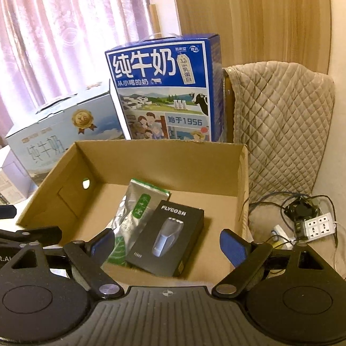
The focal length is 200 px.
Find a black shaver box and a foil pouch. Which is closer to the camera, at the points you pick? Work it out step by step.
Black shaver box: pixel (168, 237), depth: about 29.3 cm
Foil pouch: pixel (136, 213), depth: about 33.7 cm
Compare the depths: 29.3 < 33.7
Closer: black shaver box
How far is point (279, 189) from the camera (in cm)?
66.6
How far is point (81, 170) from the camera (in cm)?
40.1
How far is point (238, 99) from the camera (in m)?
0.424
